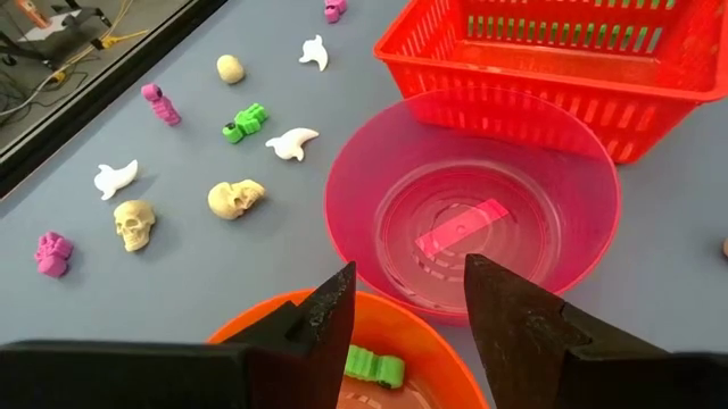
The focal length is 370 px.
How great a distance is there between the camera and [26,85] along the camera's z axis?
2.580m

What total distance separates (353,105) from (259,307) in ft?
0.568

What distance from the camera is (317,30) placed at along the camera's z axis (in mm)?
338

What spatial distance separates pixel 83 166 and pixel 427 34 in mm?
290

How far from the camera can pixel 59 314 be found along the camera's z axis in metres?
0.222

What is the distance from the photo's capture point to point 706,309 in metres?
0.149

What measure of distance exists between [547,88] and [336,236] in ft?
0.378

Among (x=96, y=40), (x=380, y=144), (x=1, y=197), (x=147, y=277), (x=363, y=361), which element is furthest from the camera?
(x=96, y=40)

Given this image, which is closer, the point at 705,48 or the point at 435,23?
the point at 705,48

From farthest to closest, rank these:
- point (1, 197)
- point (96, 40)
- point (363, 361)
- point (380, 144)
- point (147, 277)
point (96, 40), point (1, 197), point (147, 277), point (380, 144), point (363, 361)

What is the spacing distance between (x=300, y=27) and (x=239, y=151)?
0.155 metres

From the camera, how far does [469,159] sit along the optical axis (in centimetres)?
21.1

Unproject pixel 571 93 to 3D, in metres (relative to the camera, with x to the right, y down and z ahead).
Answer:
(0.090, -0.051, 0.161)

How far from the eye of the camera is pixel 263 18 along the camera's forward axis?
373 millimetres

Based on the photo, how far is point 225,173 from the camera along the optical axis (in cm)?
25.8

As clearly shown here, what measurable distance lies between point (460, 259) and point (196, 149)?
8.40 inches

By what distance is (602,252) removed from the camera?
125 millimetres

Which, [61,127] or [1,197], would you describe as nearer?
[1,197]

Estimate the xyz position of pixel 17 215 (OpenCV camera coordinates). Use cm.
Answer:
(-27.1, 0.5, 28.3)

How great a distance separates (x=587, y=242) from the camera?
150 mm

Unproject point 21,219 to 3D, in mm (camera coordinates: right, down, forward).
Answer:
(-265, 9, 279)

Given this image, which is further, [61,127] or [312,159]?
[61,127]

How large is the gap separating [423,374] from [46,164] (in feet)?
1.170
